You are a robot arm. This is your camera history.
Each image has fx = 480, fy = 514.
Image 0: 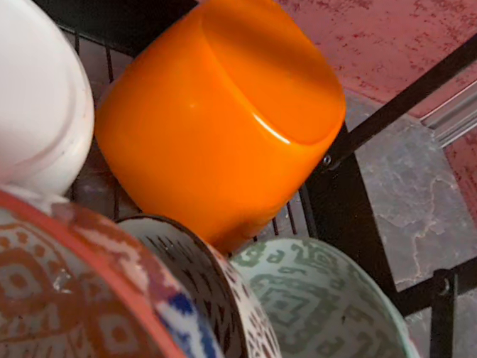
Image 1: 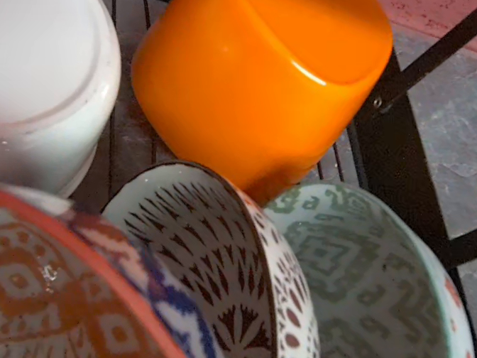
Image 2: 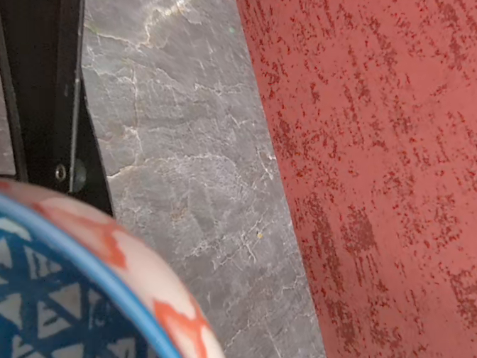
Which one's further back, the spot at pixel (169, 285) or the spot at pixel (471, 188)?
The spot at pixel (471, 188)

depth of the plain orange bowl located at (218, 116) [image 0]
20.7 cm

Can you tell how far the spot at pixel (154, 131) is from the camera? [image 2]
31.4 cm

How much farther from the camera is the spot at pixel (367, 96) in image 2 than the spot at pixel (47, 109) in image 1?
31.4 cm

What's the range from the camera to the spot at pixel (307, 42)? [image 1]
19.9 cm

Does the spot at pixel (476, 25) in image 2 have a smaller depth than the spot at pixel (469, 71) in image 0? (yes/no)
Yes

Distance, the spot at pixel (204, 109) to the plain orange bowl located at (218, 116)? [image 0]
0.7 cm

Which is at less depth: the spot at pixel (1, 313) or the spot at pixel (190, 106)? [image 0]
The spot at pixel (1, 313)

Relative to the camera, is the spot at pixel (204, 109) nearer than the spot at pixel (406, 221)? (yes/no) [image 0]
Yes

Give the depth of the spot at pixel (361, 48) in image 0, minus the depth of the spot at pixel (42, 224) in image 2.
41.5 cm

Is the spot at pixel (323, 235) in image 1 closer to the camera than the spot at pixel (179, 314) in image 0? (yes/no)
No

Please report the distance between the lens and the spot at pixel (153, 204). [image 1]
16.7 cm

